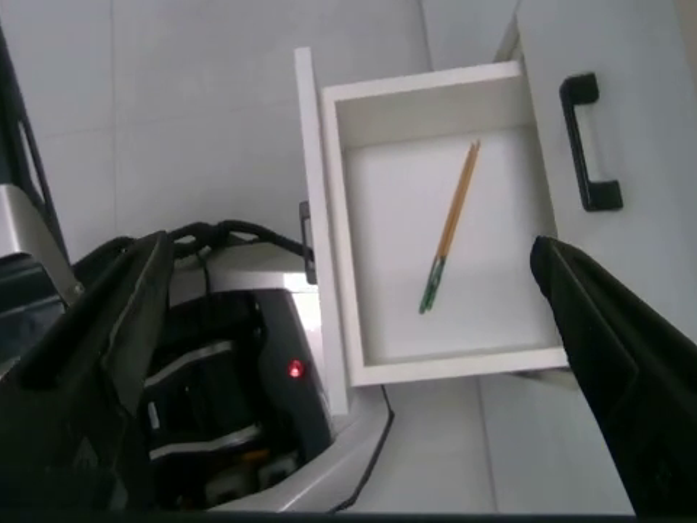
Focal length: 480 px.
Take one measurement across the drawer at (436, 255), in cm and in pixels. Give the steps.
True size: about 32.1 cm
Opposite edges: (419, 76), (448, 377)
Size in pixels = sqrt((448 - 419)^2 + (377 - 76)^2) = 302 px
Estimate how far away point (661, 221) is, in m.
0.27
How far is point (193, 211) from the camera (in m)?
1.11
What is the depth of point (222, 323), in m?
0.83
